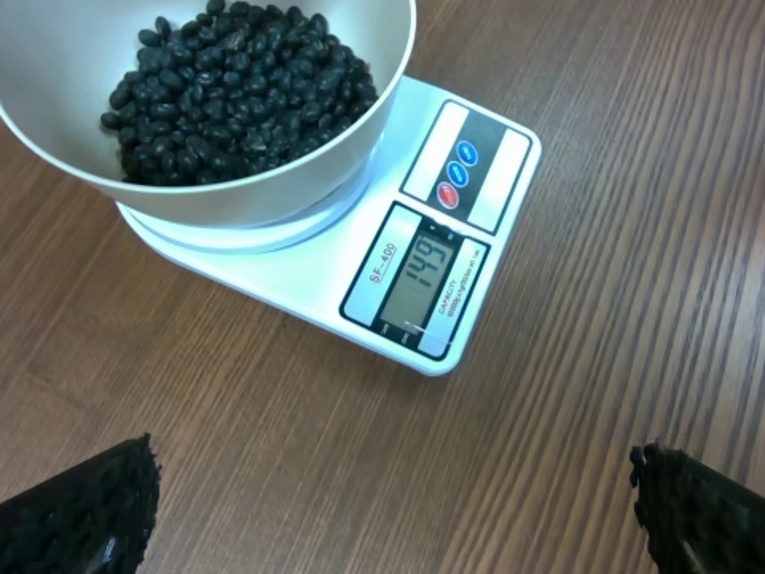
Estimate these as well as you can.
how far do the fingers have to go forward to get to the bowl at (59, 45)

Roughly 18.3 centimeters

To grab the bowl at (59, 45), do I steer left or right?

Left

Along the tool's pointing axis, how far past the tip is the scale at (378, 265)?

Roughly 16.5 centimeters

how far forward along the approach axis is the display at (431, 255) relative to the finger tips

Roughly 17.3 centimeters

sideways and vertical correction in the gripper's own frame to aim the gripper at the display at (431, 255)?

Right by 1.1 centimeters / down by 2.9 centimeters

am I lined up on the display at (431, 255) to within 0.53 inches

No

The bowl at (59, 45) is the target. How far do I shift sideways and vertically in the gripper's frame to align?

Left by 15.7 centimeters / up by 6.9 centimeters

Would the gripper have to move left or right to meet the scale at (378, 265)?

Left

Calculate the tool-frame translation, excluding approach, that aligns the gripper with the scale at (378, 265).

Left by 1.5 centimeters / down by 3.1 centimeters

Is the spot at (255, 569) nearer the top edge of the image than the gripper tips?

No

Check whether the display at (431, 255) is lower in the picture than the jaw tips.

No

